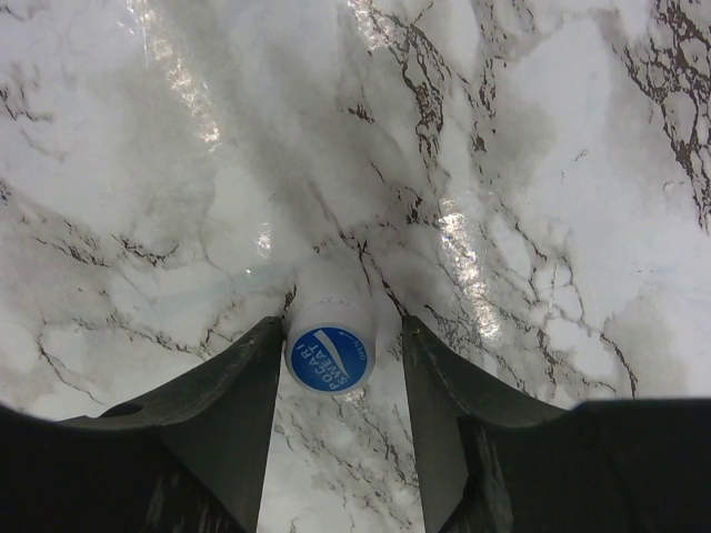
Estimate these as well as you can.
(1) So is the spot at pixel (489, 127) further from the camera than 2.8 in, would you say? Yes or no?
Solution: yes
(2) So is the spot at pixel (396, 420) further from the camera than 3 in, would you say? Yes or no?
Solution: yes
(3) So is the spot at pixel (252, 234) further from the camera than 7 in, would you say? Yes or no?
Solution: no
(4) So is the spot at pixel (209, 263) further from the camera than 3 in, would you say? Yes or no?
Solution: yes
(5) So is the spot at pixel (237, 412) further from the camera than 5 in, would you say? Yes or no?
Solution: no
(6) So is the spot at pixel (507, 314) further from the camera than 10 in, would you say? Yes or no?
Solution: no
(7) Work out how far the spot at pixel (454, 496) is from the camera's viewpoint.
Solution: approx. 2.7 in
